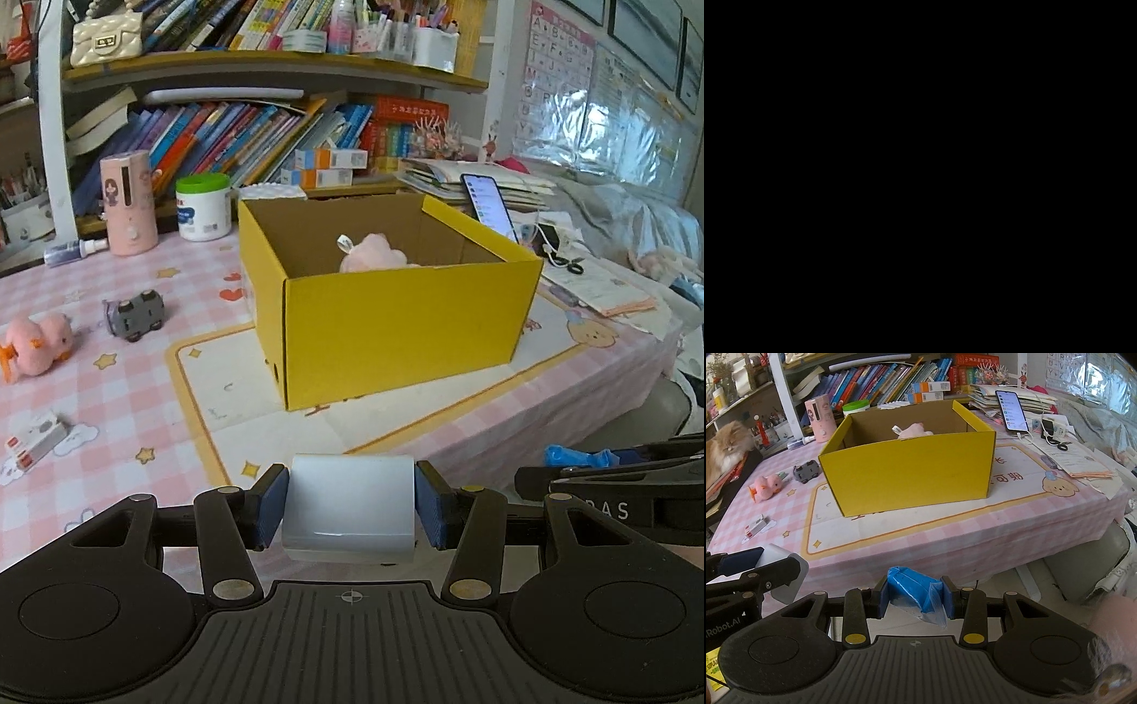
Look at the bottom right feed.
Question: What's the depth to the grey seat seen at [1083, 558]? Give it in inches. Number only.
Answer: 24.5

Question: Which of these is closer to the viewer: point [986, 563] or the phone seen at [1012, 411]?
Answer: point [986, 563]

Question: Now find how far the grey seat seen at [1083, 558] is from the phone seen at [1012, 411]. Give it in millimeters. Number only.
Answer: 654

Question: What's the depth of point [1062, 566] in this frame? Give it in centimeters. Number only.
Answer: 80.1

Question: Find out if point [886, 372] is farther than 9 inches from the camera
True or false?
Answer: true

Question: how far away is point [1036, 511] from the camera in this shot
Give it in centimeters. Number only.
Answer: 28.6

